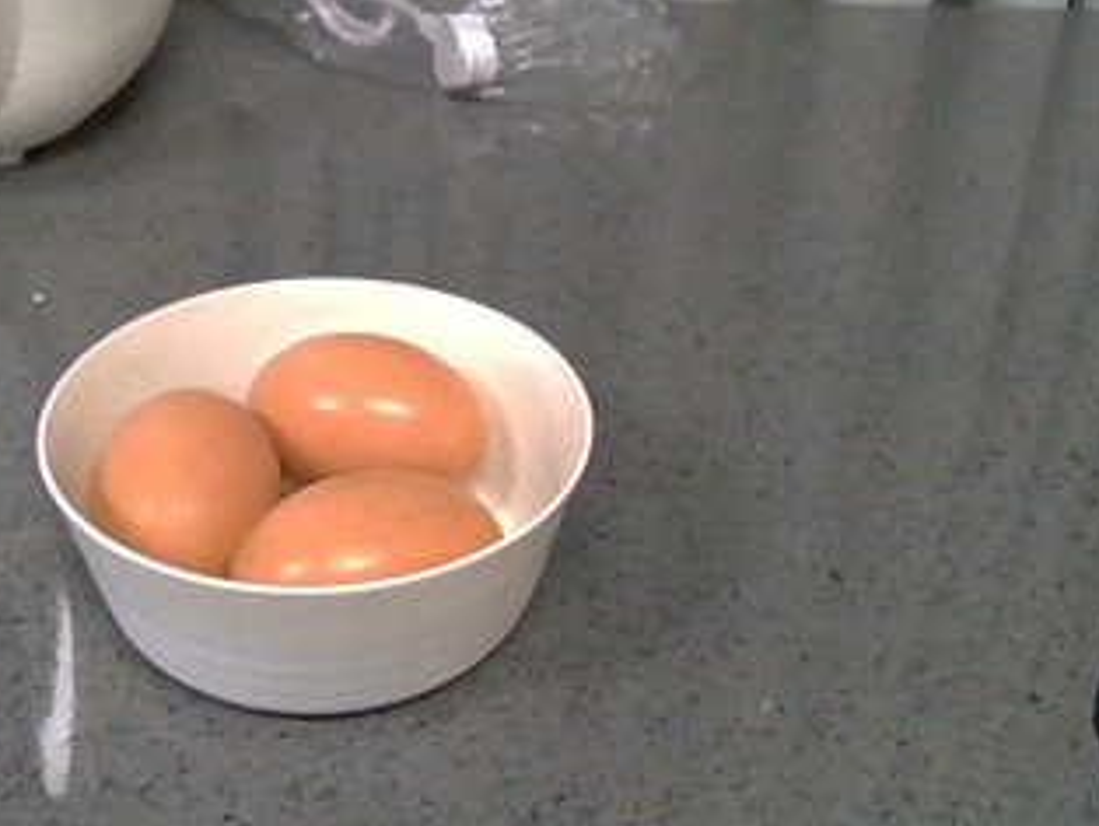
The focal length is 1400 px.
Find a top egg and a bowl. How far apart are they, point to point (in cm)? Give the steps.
Top egg: pixel (348, 397), depth ≈ 32.3 cm
Bowl: pixel (348, 649), depth ≈ 27.0 cm
Difference across the image ≈ 4.7 cm
Depth difference = 32.3 − 27.0 = 5.3 cm
Distance = √(difference across the image² + depth difference²) = √(4.7² + 5.3²) = 7.1 cm
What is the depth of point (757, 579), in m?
0.328
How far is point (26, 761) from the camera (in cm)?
27.9
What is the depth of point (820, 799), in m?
0.271
